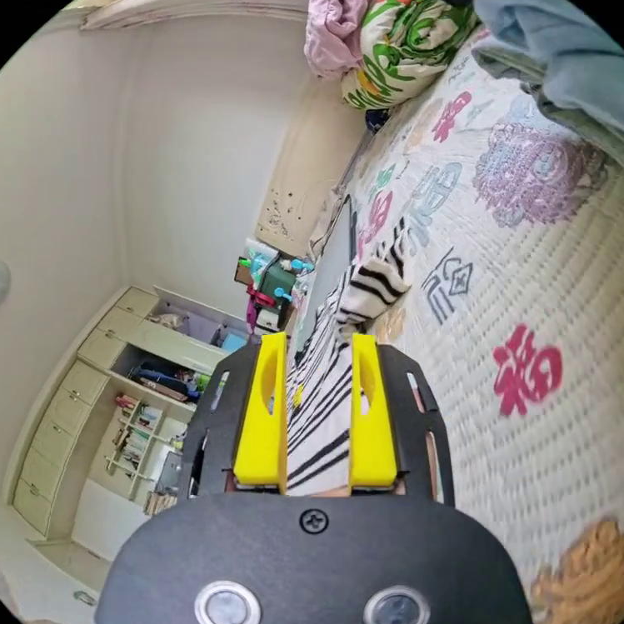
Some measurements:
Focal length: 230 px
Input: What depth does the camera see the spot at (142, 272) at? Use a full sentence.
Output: The spot at (142, 272) appears at a camera distance of 279.9 centimeters.
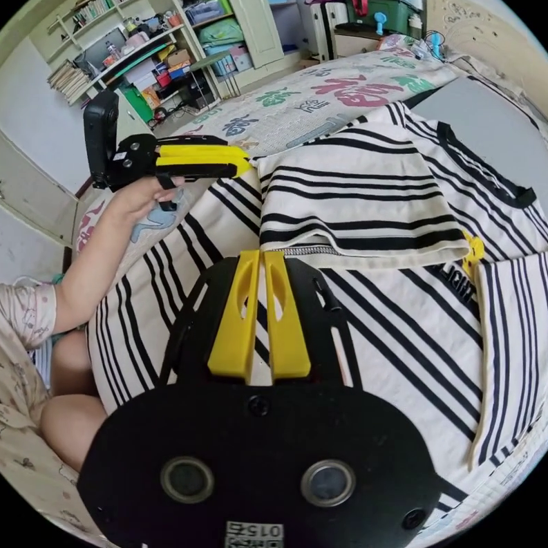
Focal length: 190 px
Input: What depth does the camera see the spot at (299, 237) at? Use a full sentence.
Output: The spot at (299, 237) appears at a camera distance of 17.8 centimeters.
